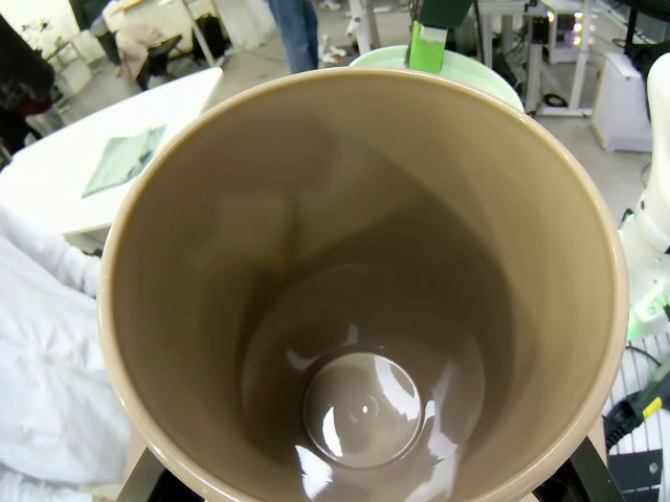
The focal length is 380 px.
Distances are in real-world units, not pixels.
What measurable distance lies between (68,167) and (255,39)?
9.945 feet

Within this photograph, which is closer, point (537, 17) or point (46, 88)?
point (537, 17)

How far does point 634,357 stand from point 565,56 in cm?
257.5

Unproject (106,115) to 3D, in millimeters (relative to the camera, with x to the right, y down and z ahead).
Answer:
(-825, -512, 1138)

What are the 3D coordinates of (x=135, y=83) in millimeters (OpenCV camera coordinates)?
(-1915, -1676, 3049)

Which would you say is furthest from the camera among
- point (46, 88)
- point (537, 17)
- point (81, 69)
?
point (81, 69)

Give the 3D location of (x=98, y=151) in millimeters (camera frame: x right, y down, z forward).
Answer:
(-722, -325, 980)

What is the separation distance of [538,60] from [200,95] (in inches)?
62.67

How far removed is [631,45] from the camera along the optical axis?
1.28 meters

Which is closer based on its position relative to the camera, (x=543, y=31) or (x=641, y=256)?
(x=641, y=256)

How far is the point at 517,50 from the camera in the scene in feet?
6.39

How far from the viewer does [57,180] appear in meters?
1.01

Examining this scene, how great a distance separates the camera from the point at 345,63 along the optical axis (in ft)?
6.10

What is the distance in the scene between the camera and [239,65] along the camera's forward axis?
125.61 inches

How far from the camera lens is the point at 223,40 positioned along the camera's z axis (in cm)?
341.2

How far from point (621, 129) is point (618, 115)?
4.28 inches

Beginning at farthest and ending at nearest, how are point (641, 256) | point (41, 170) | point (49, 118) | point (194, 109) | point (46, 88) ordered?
point (49, 118)
point (46, 88)
point (41, 170)
point (194, 109)
point (641, 256)

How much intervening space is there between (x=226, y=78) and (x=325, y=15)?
123.4 centimetres

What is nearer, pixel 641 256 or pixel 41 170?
pixel 641 256

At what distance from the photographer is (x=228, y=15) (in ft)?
10.22

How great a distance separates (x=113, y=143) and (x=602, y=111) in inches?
88.74

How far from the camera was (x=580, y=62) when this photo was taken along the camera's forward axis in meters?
1.54

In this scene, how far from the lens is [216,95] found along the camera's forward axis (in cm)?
290.2
